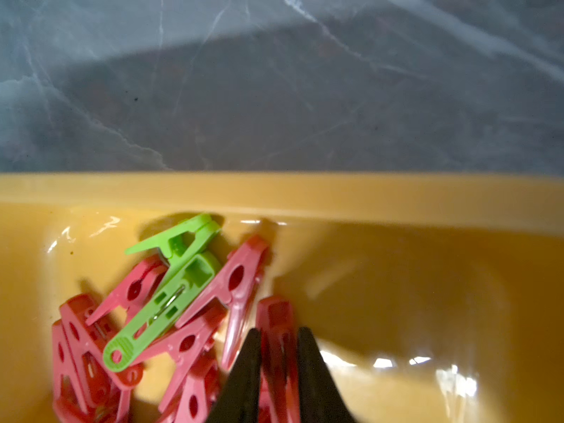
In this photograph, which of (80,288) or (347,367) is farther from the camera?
(80,288)

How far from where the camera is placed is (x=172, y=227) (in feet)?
0.35

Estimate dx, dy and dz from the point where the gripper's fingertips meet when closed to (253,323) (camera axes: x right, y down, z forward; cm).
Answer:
(-0.8, -0.3, 0.8)

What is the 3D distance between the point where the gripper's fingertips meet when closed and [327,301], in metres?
0.03

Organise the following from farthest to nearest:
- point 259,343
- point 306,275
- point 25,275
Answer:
point 25,275 > point 306,275 > point 259,343

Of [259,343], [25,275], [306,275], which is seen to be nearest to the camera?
[259,343]

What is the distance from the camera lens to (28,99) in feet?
0.42

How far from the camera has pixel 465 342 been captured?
0.298 ft

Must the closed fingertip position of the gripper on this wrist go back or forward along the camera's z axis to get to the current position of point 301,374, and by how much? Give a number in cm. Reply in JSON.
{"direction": "back", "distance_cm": 2.3}

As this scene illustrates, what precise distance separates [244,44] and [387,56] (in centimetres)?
5.7

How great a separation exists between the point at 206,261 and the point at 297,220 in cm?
4.3

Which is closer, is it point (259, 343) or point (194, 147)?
point (259, 343)

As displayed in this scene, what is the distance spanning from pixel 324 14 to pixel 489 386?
142 mm

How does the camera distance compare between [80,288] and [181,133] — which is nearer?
[181,133]

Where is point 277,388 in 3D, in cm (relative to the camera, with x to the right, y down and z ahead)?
(-0.2, 5.7, 8.4)

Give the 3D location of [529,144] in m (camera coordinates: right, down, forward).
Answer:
(0.082, -0.021, 0.082)

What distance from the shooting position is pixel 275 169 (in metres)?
0.10

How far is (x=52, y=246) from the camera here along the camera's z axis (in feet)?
0.43

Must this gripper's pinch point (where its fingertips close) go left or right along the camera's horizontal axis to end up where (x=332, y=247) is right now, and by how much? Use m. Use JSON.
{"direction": "right", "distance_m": 0.024}

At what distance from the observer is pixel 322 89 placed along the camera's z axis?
0.307 feet

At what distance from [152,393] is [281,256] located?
0.349 feet

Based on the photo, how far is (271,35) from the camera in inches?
3.75

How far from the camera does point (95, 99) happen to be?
0.12 m

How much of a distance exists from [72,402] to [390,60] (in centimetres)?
22.0

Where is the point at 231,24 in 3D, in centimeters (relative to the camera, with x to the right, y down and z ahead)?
(-2.2, -7.4, 9.8)

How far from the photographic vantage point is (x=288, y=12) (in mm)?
93

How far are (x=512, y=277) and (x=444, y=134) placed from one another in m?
0.05
